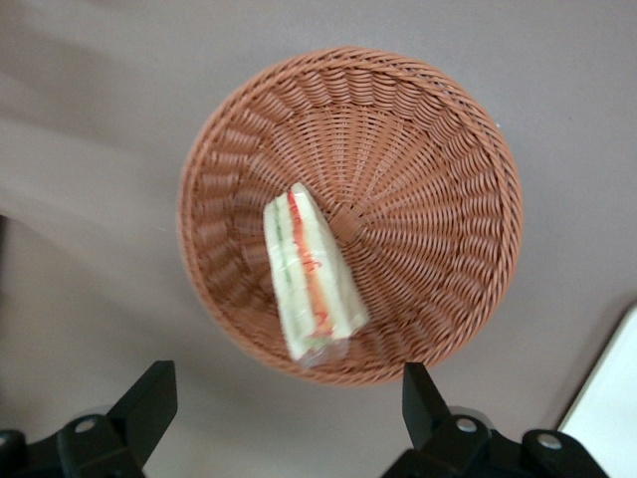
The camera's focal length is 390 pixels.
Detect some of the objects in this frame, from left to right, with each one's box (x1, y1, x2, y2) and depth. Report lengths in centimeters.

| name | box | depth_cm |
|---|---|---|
| brown wicker basket | [179, 48, 522, 385] | 35.4 |
| wrapped sandwich | [264, 183, 368, 366] | 28.8 |
| white rectangular object | [559, 307, 637, 478] | 40.3 |

